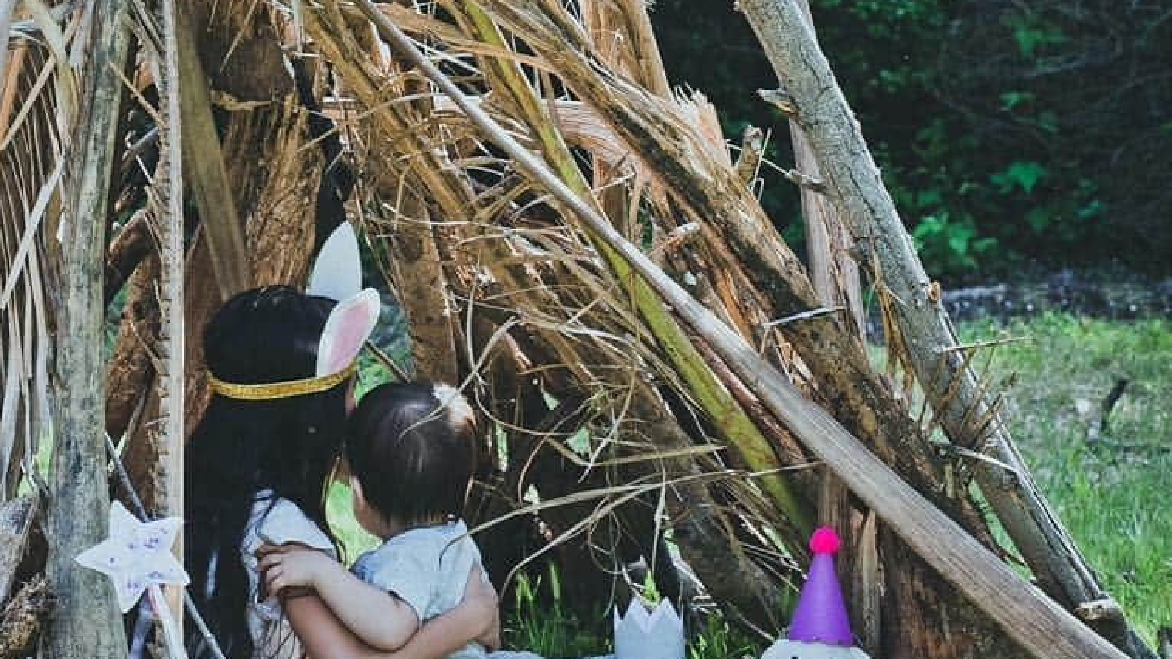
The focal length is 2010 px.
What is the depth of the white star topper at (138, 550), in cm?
261.7
